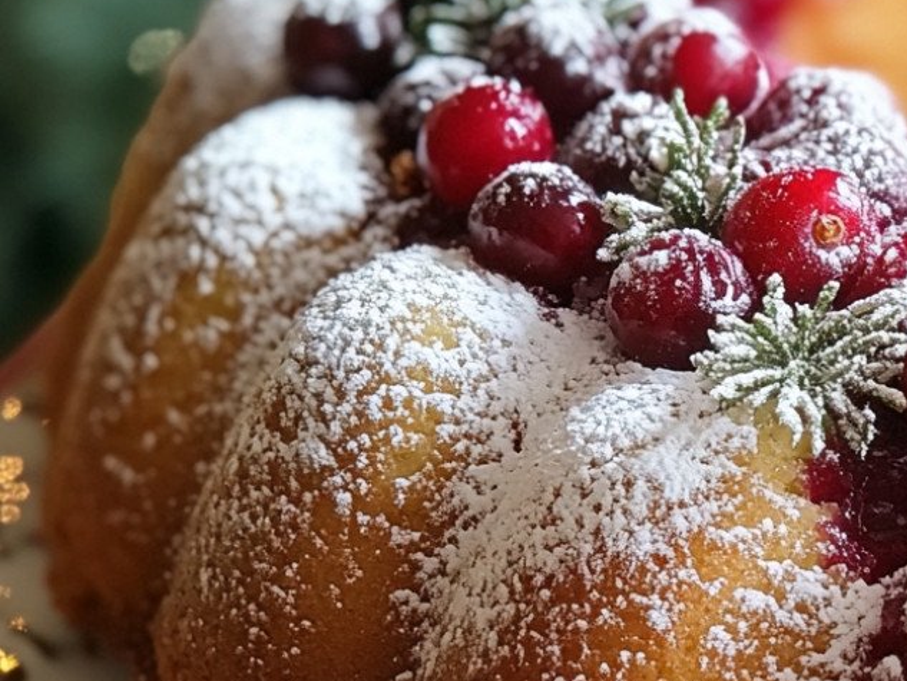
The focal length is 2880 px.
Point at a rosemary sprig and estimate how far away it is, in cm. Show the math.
Pixel: (814, 363)
Edges: (697, 369), (906, 354)
Apparent span = sqrt((906 - 697)^2 + (369 - 354)^2) = 210 px
Physical span: about 2.1 cm
Depth = focal length * physical span / apparent span = 2880 * 2.1 / 210 = 28.8 cm
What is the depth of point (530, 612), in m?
0.294
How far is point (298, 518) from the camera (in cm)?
31.0
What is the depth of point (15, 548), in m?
0.366
